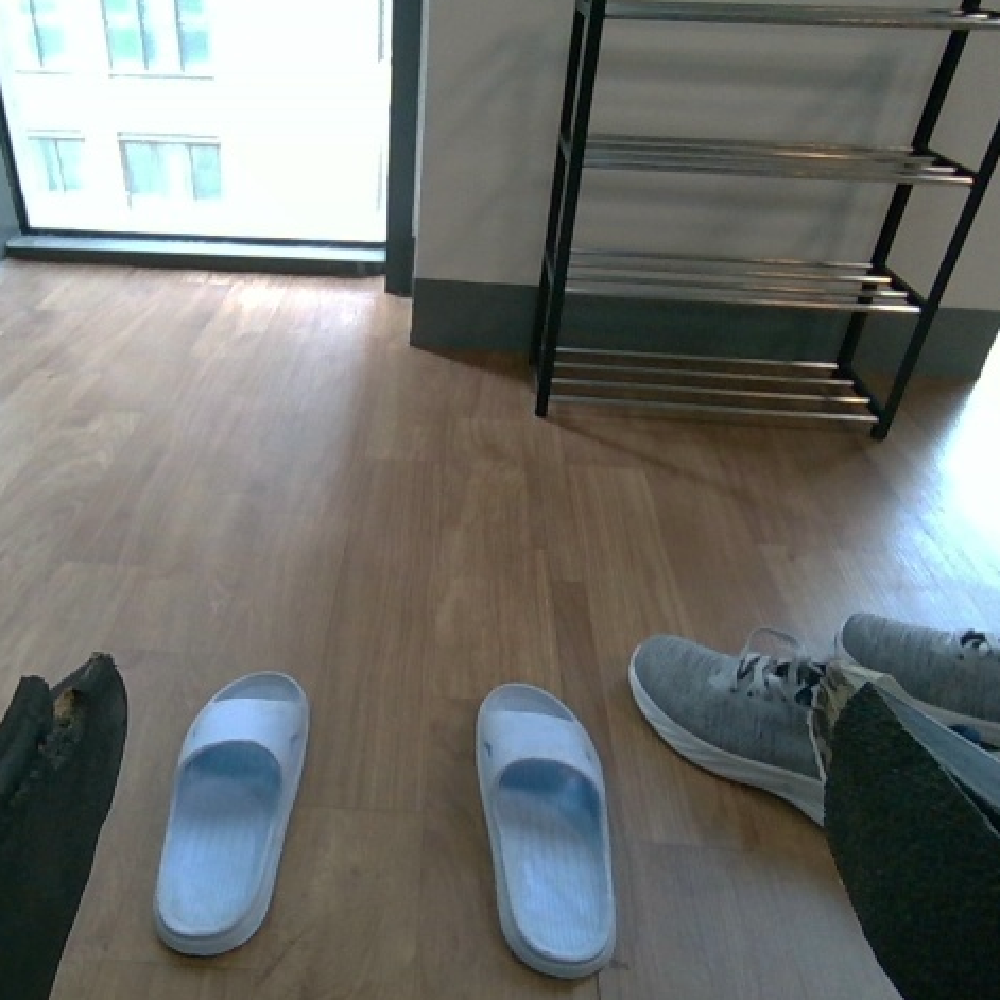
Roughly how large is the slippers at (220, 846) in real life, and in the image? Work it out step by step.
Real size ~ 23.5 cm
Edge pixels: (194, 954), (263, 672)
Size in pixels = sqrt((263 - 194)**2 + (954 - 672)**2) = 290 px
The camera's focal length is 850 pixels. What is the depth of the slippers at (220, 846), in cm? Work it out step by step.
Depth = focal length * real size / size in pixels = 850 * 23.5 / 290 = 68.9 cm
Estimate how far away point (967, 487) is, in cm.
105.2
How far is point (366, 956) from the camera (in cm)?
57.1
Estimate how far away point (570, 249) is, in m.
1.193
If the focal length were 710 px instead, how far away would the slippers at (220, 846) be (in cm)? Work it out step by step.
Depth = focal length * real size / size in pixels = 710 * 23.5 / 290 = 57.5 cm
